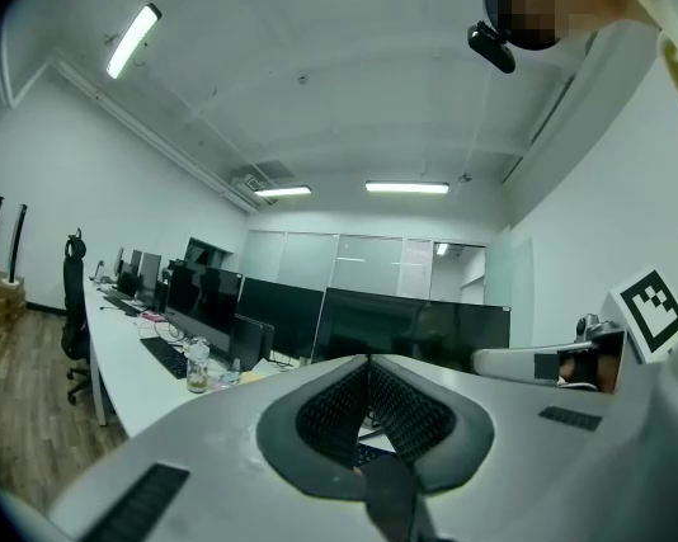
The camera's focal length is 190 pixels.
Q1. how far is point 418,210 from point 227,259 in real life
(Unit: centimeters) Format: JSON
A1. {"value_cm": 424}

Q2. distance camera point 198,207
(Unit: centimeters) Format: JSON
A2. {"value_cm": 326}

Q3. Is point 418,210 more remote from the camera than point 310,196? Format: JSON
A3. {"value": false}

